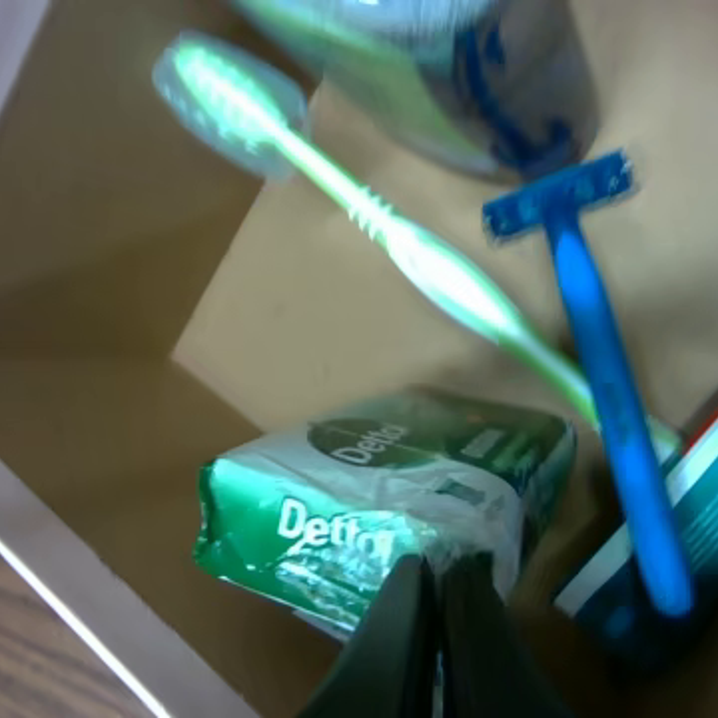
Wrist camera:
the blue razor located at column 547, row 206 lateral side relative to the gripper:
Right
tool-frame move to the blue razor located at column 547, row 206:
Right: 3.2 cm, up: 3.5 cm, forward: 10.5 cm
